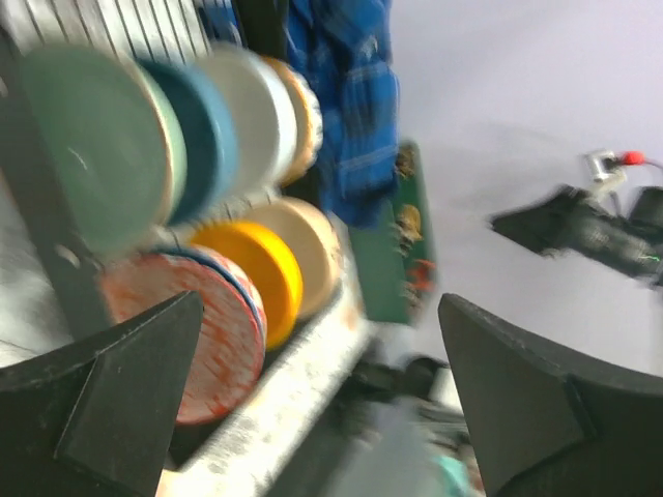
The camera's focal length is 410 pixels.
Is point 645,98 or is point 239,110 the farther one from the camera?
point 645,98
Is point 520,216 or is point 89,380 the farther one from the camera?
point 520,216
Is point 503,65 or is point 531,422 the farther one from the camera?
point 503,65
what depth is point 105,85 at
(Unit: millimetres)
approx. 202 mm
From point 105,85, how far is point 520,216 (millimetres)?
approx. 537 mm
